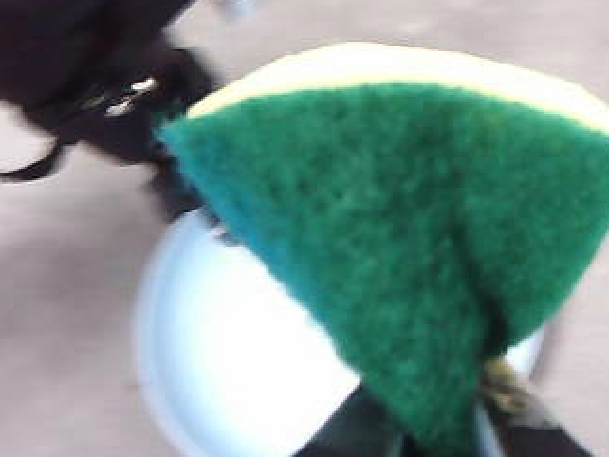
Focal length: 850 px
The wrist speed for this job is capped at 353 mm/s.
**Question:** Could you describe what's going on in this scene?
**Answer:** A green scouring sponge with a pale yellow layer is bent into a fan shape close to the camera, apparently pinched near the bottom. Behind it are a bright white round object, possibly a plate, and a dark mechanical-looking thing at the upper left. They are set against a plain greyish-beige surface.

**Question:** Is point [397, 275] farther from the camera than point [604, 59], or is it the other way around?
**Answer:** point [604, 59]

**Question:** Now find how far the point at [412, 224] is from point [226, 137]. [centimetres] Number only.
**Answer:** 2.2

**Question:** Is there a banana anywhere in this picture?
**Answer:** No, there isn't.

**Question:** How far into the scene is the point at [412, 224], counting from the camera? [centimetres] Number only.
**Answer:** 9.3

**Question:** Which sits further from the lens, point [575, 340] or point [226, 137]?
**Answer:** point [575, 340]

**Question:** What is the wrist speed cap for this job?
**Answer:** The wrist speed is capped at 353 mm/s.

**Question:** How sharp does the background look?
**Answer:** Quite blurry.

